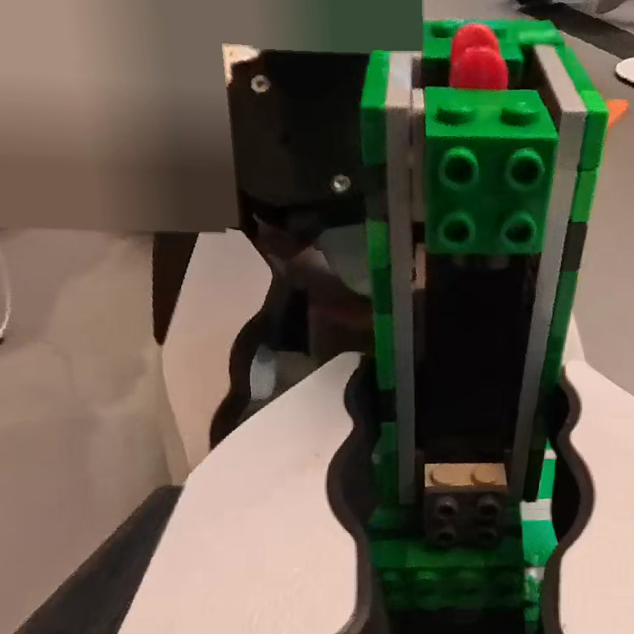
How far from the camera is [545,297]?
9.7 cm

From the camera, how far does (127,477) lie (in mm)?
252

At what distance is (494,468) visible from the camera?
0.12 meters

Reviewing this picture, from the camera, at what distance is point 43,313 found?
1.150 ft

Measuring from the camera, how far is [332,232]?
222 millimetres
